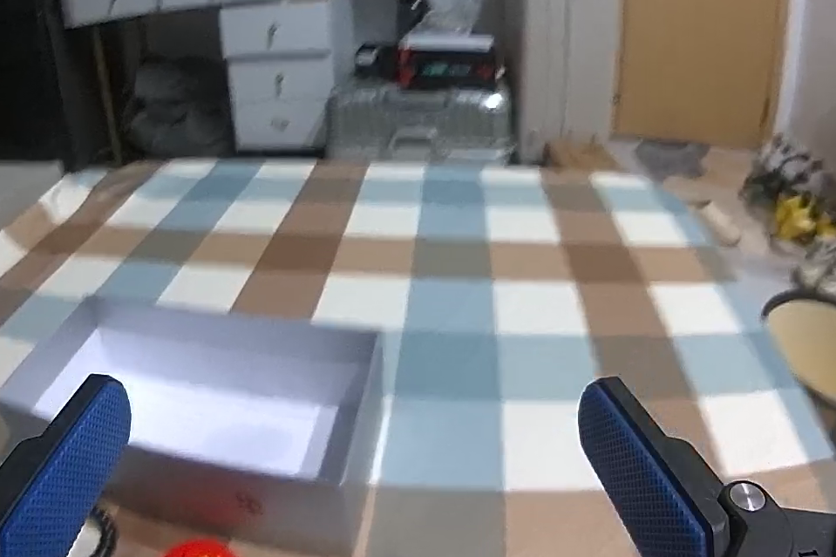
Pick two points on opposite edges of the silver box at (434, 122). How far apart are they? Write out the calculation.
Physical span ~ 46.6 cm
Opposite edges: (328, 121), (512, 123)
Span in pixels = sqrt((512 - 328)**2 + (123 - 121)**2) = 184 px
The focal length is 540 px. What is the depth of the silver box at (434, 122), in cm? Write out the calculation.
Depth = focal length * physical span / span in pixels = 540 * 46.6 / 184 = 136.8 cm
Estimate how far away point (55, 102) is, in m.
1.693
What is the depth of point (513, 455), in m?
0.258
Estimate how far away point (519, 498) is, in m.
0.233
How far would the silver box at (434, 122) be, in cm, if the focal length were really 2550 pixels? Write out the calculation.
Depth = focal length * physical span / span in pixels = 2550 * 46.6 / 184 = 645.8 cm
